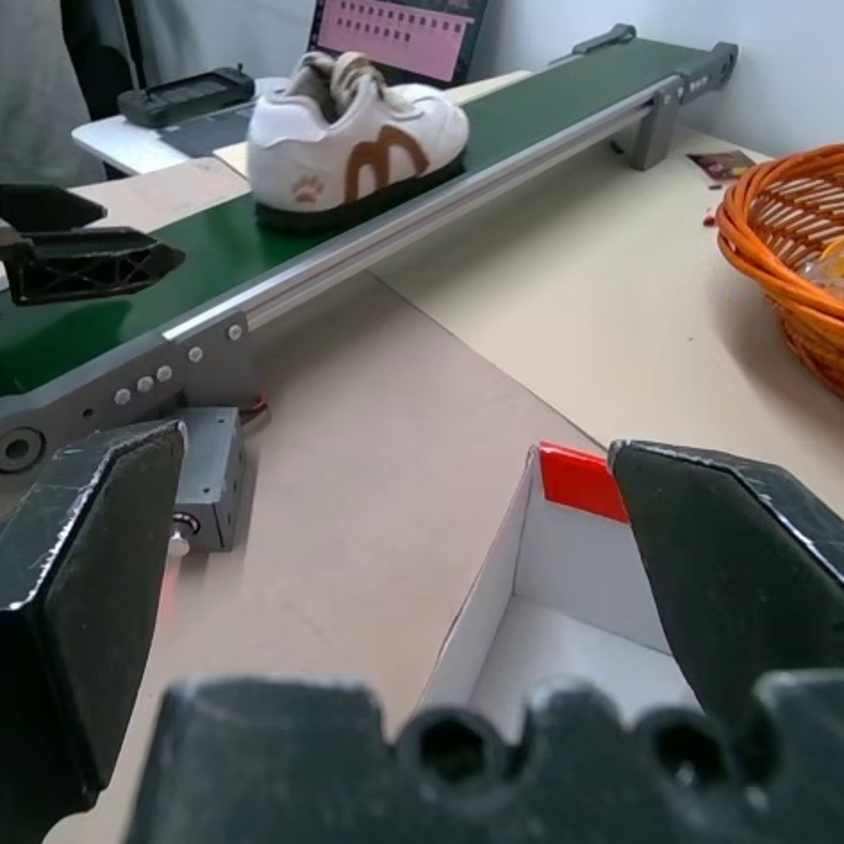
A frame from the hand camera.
**Can you estimate how wide the shoe actually is? Answer in a sentence.**
A gripper closing on the shoe needs an opening of about 86 millimetres.

**How far into the scene is the shoe, counting from the camera? Answer in a sentence.**
The shoe has a depth from the camera of 360 millimetres.

**So how far away from us is the black sole in this picture? Answer in a sentence.**
The black sole appears at a camera distance of 382 millimetres.

**Report the point-to-point distance between the shoe at pixel 345,147 and the black sole at pixel 341,218. Answer in a sentence.**
Going straight from the shoe at pixel 345,147 to the black sole at pixel 341,218 covers 38 millimetres.

